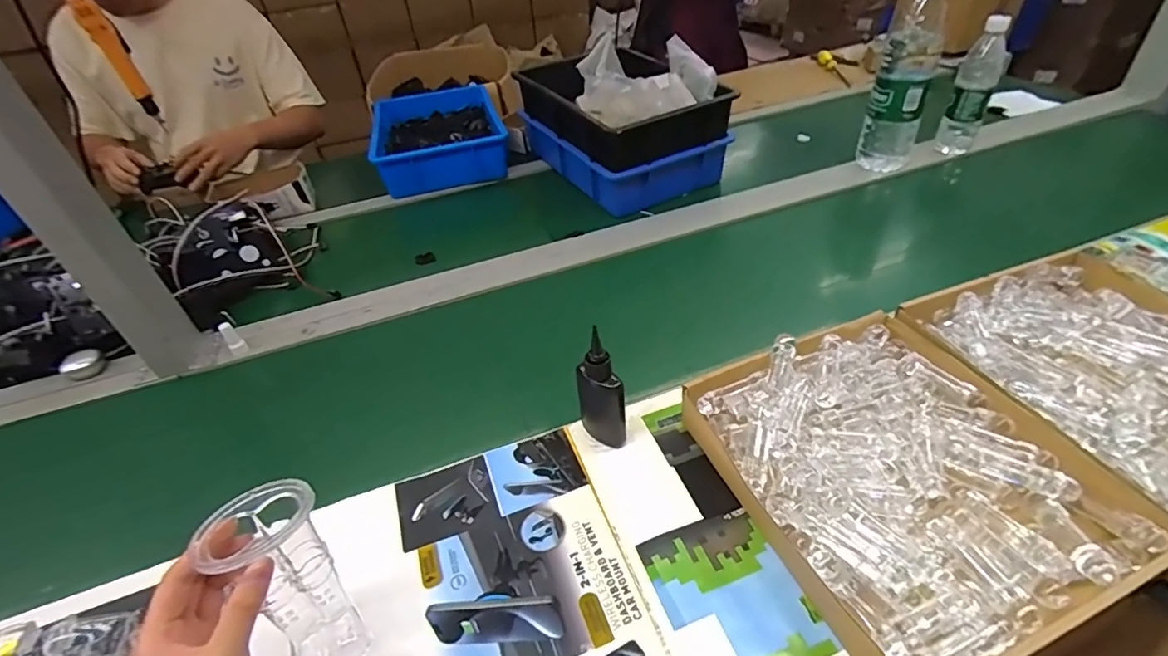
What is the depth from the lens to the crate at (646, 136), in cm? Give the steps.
Opposite edges: (520, 89), (677, 1)
True size parallel to the image plane ≈ 34.2 cm
Size in the image = √((677 − 520)² + (89 − 1)²) = 180 px
Focal length ≈ 530 px
Distance = focal length × true size / size in the image = 530 × 34.2 / 180 = 100.7 cm
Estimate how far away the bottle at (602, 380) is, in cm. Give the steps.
Opposite edges: (593, 325), (610, 447)
True size parallel to the image plane ≈ 12.3 cm
Size in the image = √((610 − 593)² + (447 − 325)²) = 123 px
Distance = focal length × true size / size in the image = 530 × 12.3 / 123 = 53.0 cm
